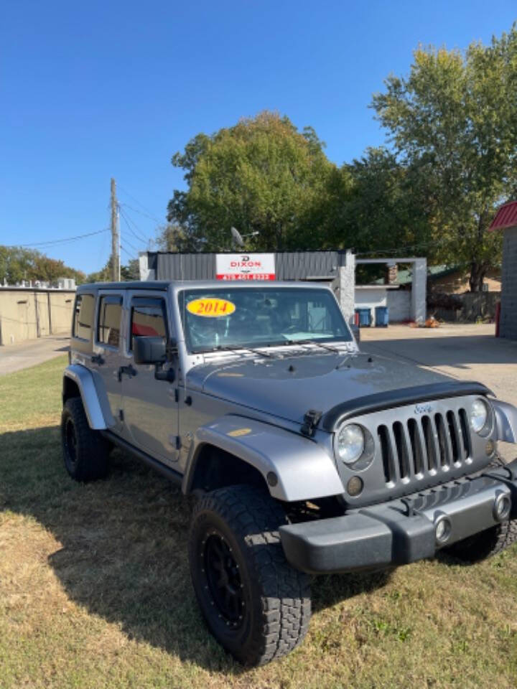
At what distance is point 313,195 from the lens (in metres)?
40.4

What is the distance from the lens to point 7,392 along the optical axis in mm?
11219

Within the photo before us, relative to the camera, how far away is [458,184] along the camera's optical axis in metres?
33.8

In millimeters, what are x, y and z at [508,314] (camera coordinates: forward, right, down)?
(16891, 7716, -919)

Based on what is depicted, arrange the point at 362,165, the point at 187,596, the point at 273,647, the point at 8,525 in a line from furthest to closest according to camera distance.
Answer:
the point at 362,165
the point at 8,525
the point at 187,596
the point at 273,647

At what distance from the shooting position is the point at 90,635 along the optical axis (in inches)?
113

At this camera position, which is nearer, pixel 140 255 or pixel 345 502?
pixel 345 502

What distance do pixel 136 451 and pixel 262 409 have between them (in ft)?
5.65

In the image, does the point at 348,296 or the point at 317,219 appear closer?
the point at 348,296

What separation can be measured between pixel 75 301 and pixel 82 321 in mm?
387

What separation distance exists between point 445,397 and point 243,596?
1.39m

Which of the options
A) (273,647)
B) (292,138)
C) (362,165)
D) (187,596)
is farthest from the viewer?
(292,138)

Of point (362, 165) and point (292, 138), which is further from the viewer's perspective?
point (292, 138)

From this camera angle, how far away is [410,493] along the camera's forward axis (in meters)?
2.61

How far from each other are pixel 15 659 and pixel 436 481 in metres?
2.24

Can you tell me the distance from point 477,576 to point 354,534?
61.3 inches

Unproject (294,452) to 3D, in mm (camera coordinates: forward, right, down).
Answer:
(2381, 158, 470)

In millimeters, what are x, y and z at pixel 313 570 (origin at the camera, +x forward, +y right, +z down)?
(2193, 220, 907)

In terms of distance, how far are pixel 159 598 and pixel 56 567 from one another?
847 mm

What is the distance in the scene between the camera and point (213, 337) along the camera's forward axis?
143 inches

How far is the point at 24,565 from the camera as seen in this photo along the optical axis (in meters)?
3.58

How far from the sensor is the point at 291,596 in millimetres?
2410

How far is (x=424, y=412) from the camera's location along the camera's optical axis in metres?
2.68
